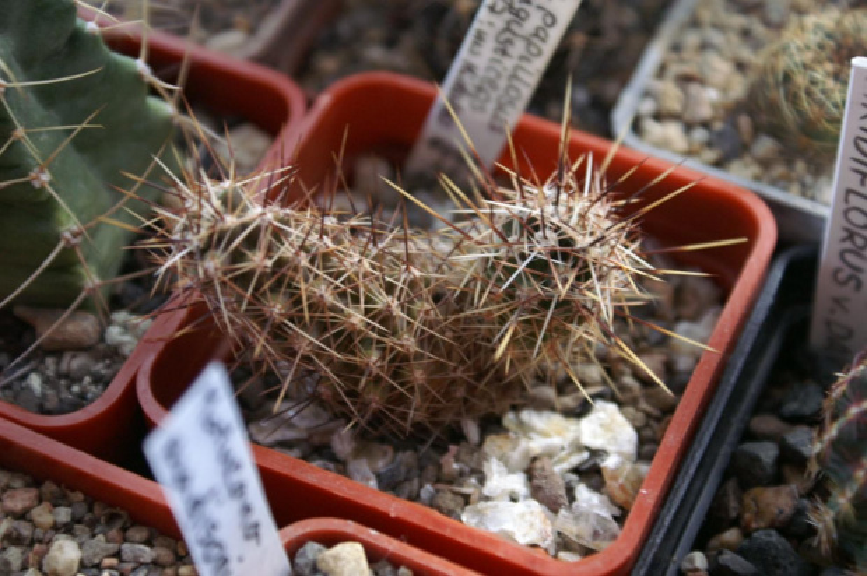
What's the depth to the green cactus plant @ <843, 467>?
165 millimeters.

